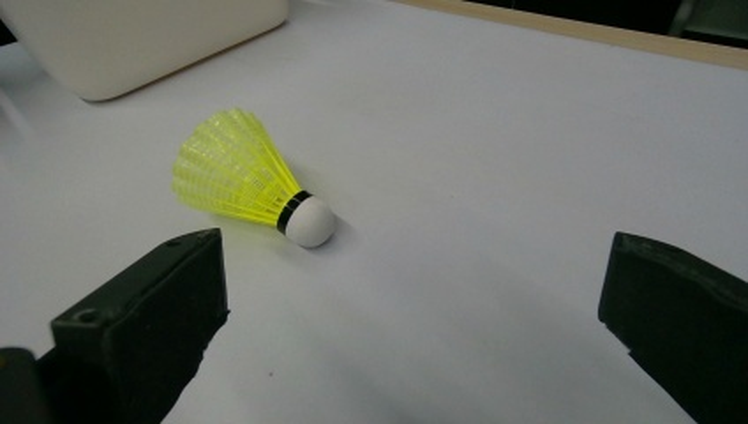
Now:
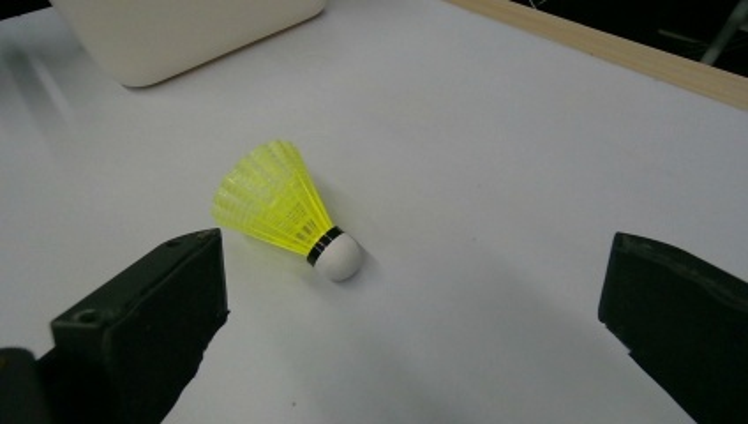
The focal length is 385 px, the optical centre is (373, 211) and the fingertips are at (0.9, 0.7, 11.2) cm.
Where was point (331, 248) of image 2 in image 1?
[300, 211]
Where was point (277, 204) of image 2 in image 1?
[241, 169]
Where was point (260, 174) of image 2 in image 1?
[220, 139]
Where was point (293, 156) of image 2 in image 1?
[256, 125]
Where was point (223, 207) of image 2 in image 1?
[183, 179]
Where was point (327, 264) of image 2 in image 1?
[297, 228]
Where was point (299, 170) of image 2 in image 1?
[262, 138]
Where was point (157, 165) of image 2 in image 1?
[121, 166]
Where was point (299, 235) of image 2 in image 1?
[266, 203]
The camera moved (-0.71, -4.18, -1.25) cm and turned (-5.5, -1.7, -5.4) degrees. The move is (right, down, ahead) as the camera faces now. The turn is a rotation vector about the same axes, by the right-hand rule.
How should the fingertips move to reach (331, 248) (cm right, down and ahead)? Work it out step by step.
Match in image 1: (300, 211)
Lens distortion: small
Without the rotation = (300, 211) rotated by (5.5, 1.7, 5.4) degrees = (313, 168)
Disparity in y = 168 - 248 = -80 px
Pixels from centre = 168 - 211 = -43 px
Depth = (focal length * move down - pixels from centre * move ahead) / disparity = (385 * (-4.18) - (-43) * (-1.25)) / (-80) = (-1609.3 - 53.75) / (-80) = -1663.05 / (-80) = 20.8 cm
Right of the camera = (x - centre x) * depth / focal length = (331 - 373) * 20.8 / 385 = -2.3 cm
Down from the camera = (y - centre y) * depth / focal length = (248 - 211) * 20.8 / 385 = 2.0 cm
Offset = (right, down, depth) - fingertips = (-2.3, 2.0, 20.8) - (0.9, 0.7, 11.2) = (-3.2, 1.3, 9.6) cm
Between the fingers? no
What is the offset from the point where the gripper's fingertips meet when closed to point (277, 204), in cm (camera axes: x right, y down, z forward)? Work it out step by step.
Match in image 1: (241, 169)
Lens distortion: small
Without the rotation = (241, 169) rotated by (5.5, 1.7, 5.4) degrees = (258, 120)
Disparity in y = 120 - 204 = -84 px
Pixels from centre = 120 - 211 = -91 px
Depth = (focal length * move down - pixels from centre * move ahead) / disparity = (385 * (-4.18) - (-91) * (-1.25)) / (-84) = (-1609.3 - 113.75) / (-84) = -1723.05 / (-84) = 20.5 cm
Right of the camera = (x - centre x) * depth / focal length = (277 - 373) * 20.5 / 385 = -5.1 cm
Down from the camera = (y - centre y) * depth / focal length = (204 - 211) * 20.5 / 385 = -0.4 cm
Offset = (right, down, depth) - fingertips = (-5.1, -0.4, 20.5) - (0.9, 0.7, 11.2) = (-6.0, -1.1, 9.3) cm
Between the fingers? no
